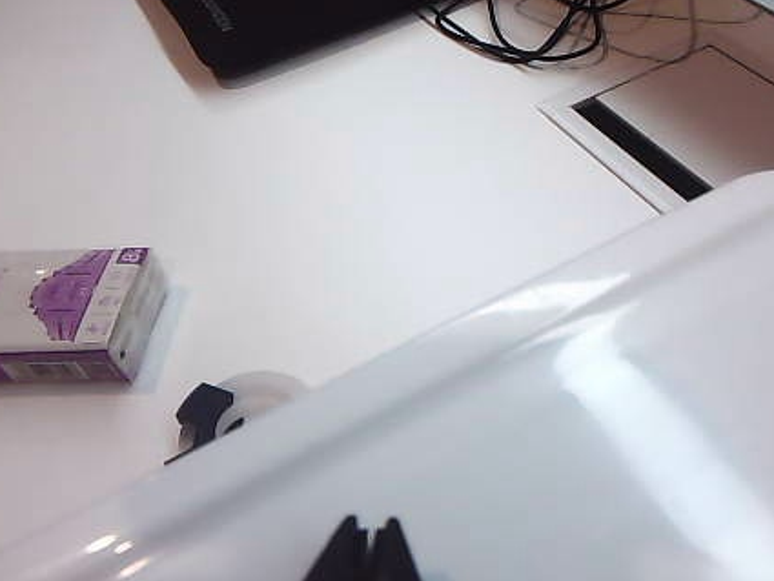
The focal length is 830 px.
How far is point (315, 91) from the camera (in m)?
0.471
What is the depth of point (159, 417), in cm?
32.4
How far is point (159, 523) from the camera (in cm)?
28.0
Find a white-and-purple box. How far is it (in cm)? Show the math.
Pixel: (33, 315)
Endpoints: (44, 251), (46, 380)
Size in pixels = sqrt((46 - 44)**2 + (380 - 251)**2) = 129 px
Actual size ~ 5.6 cm
Distance from the camera = focal length * actual size / size in pixels = 830 * 5.6 / 129 = 36.0 cm
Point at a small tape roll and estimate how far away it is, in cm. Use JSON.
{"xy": [261, 392], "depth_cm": 31.4}
